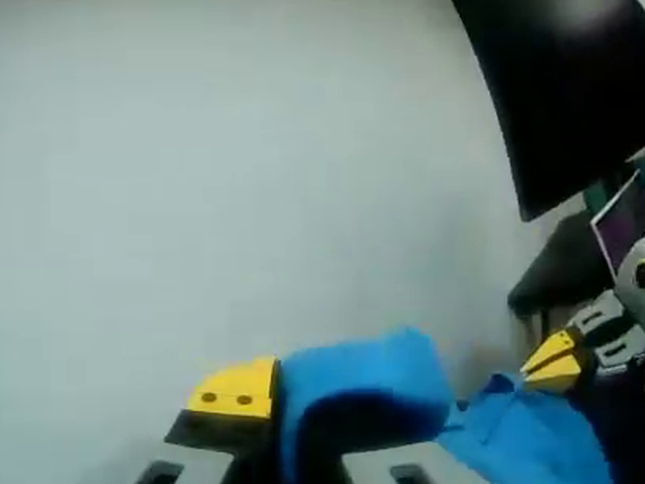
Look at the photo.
From the camera's point of view, is pixel x=392, y=8 more than 630 mm away?
a) Yes
b) No
a
What's the length of the vector from pixel x=392, y=8 to pixel x=84, y=427?
a) 3889 mm
b) 2015 mm
c) 1044 mm
b
Tell me how far it is between pixel x=479, y=164 and pixel x=339, y=267.
a) 2014 mm
b) 944 mm
b
how far away is pixel x=61, y=354 from pixel x=32, y=194
a) 335 mm
b) 164 mm
a
Find the distance between pixel x=32, y=194 and the camera.
a) 497 mm
b) 351 mm
c) 997 mm
d) 704 mm
a
Please tell me the depth of pixel x=54, y=345 as seen from the camera.
a) 719 mm
b) 1097 mm
c) 1673 mm
d) 471 mm
d
what is distance of pixel x=479, y=164 to the camera
a) 2446 mm
b) 1384 mm
b
